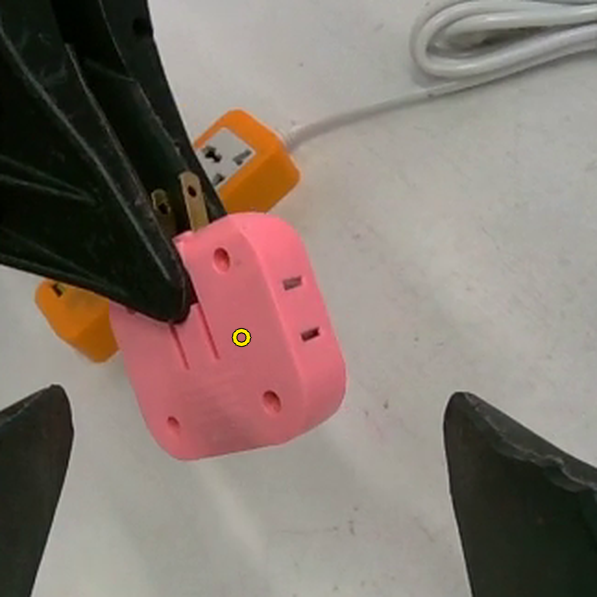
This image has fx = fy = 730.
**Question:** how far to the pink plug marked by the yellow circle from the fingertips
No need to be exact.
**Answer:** 3 centimeters

